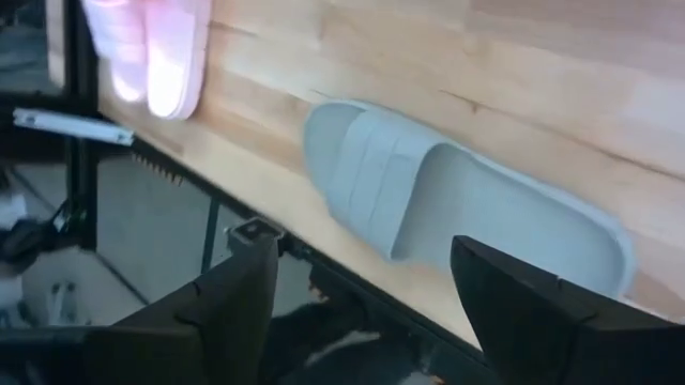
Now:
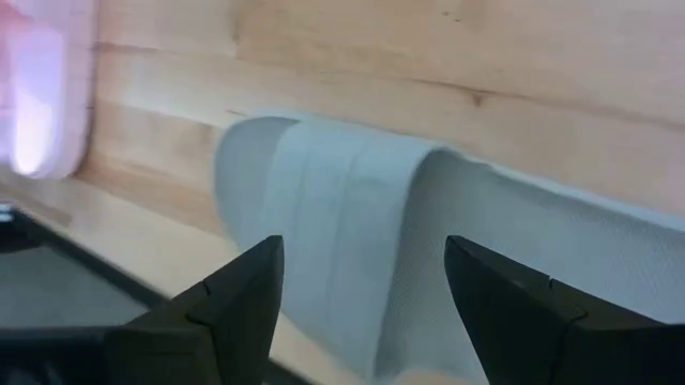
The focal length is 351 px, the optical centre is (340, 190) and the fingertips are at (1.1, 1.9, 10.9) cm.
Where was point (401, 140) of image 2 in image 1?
[422, 134]
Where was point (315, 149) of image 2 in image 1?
[373, 133]
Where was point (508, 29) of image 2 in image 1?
[500, 68]
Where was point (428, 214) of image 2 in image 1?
[435, 177]
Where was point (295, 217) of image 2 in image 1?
[358, 170]
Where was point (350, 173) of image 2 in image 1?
[391, 153]
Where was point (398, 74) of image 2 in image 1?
[428, 83]
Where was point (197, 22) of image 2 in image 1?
[292, 20]
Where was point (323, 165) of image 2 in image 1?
[377, 145]
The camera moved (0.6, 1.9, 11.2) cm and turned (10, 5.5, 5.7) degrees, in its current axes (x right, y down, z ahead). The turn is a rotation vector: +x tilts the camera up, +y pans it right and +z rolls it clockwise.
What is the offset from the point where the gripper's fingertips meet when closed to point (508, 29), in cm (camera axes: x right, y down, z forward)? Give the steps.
Match in image 1: (500, 68)
Lens distortion: small
With the camera's turn undone = (500, 68) rotated by (-10, -5.5, -5.7) degrees = (446, 124)
Parallax in y = 124 − 29 = 95 px
Pixels from centre = 124 − 190 = -66 px
Depth = (focal length × move down − pixels from centre × move ahead) ÷ parallax = (351 × 1.9 − (-66) × 11.2) ÷ 95 = (666.9 − (-739.2)) ÷ 95 = 1406.1 ÷ 95 = 14.8 cm
Right of the camera ≈ 7.2 cm
Down from the camera ≈ -6.9 cm
Offset = (right, down, depth) − fingertips = (7.2, -6.9, 14.8) − (1.1, 1.9, 10.9) = (6.1, -8.8, 3.9) cm
If I closed now, would that point be between the fingertips? no
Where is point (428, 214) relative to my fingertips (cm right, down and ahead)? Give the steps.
Match in image 1: (435, 177)
Lens distortion: small
With the camera's turn undone = (435, 177) rotated by (-10, -5.5, -5.7) degrees = (401, 231)
Parallax in x = 401 − 428 = -27 px
Pixels from centre = 401 − 340 = 61 px
Depth = (focal length × move right − pixels from centre × move ahead) ÷ parallax = (351 × 0.6 − 61 × 11.2) ÷ (-27) = (210.6 − 683.2) ÷ (-27) = -472.6 ÷ (-27) = 17.5 cm
Right of the camera = (x − centre x) × depth ÷ focal length = (428 − 340) × 17.5 ÷ 351 = 4.4 cm
Down from the camera = (y − centre y) × depth ÷ focal length = (214 − 190) × 17.5 ÷ 351 = 1.2 cm
Offset = (right, down, depth) − fingertips = (4.4, 1.2, 17.5) − (1.1, 1.9, 10.9) = (3.3, -0.7, 6.6) cm
If I closed now, would that point be between the fingertips? no
